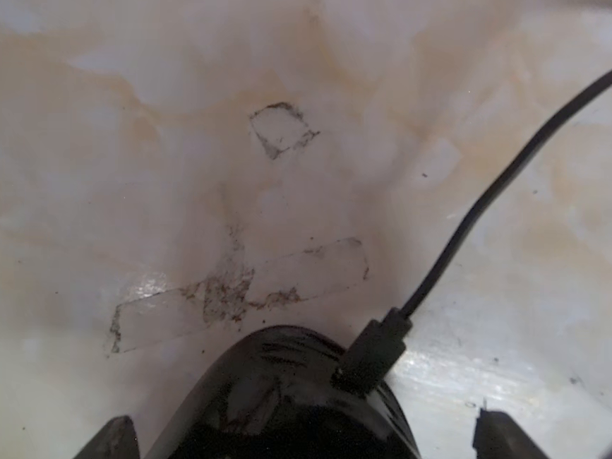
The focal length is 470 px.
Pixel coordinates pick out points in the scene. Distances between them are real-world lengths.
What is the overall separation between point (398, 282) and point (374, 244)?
0.011m

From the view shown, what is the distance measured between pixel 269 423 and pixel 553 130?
88 mm

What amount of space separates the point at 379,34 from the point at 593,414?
0.358ft

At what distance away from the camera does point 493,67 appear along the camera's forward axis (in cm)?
10.6

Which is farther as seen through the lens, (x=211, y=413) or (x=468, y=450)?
(x=468, y=450)

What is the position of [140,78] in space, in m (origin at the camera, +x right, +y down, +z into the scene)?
(-0.037, -0.032, 0.104)

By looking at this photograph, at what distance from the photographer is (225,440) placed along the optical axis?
0.097m

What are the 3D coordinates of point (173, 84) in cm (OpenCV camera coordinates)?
(-3.0, -3.1, 10.4)

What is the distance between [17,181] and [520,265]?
0.402ft

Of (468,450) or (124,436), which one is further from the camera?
(468,450)

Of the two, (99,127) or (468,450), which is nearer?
(99,127)

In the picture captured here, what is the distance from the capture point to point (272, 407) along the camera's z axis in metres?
0.098

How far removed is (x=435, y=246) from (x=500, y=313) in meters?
0.024

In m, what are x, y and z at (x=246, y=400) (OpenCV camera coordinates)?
(-0.012, 0.032, 0.098)

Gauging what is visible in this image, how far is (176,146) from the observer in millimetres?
108

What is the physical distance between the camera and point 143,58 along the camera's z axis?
0.103 m

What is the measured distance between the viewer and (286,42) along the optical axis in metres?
0.103

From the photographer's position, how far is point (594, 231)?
118 mm

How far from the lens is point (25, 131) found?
106mm

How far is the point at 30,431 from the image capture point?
0.127 meters

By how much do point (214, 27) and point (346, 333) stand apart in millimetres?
76
